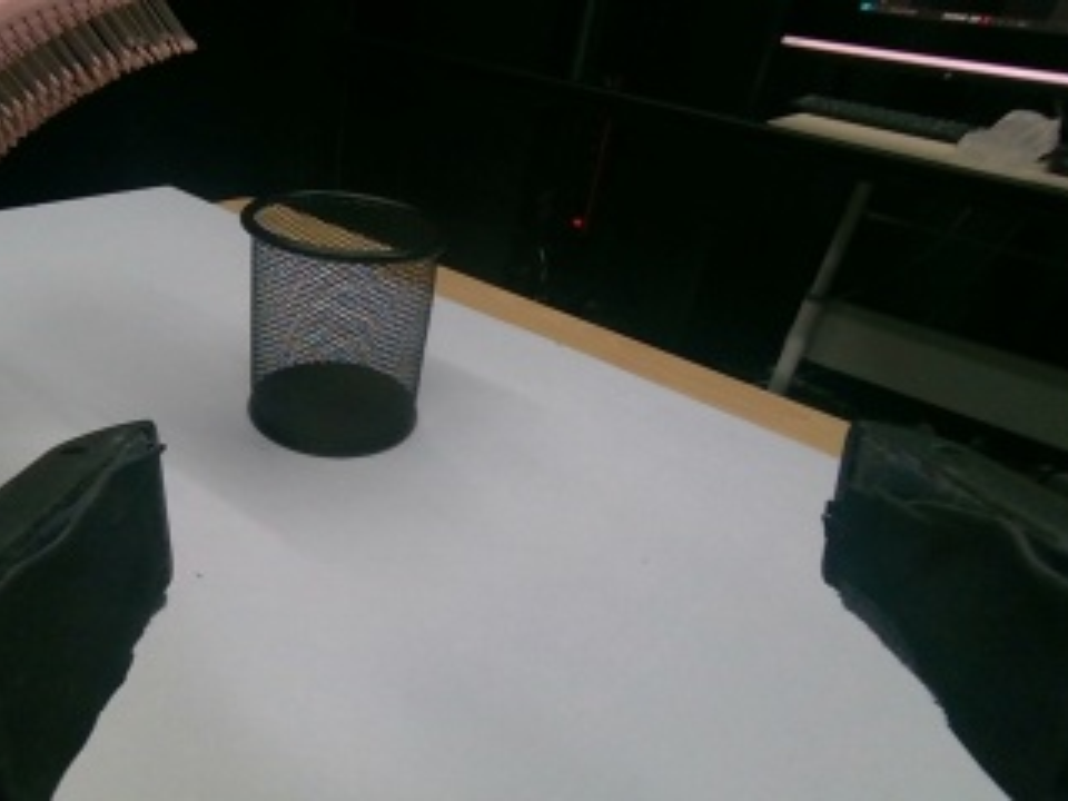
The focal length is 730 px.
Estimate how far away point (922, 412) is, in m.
1.61
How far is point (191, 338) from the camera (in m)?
0.41
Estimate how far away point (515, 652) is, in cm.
24.7
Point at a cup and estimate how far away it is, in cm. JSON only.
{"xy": [338, 328], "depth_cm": 30.2}
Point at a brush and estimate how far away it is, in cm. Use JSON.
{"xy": [15, 85], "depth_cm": 24.7}
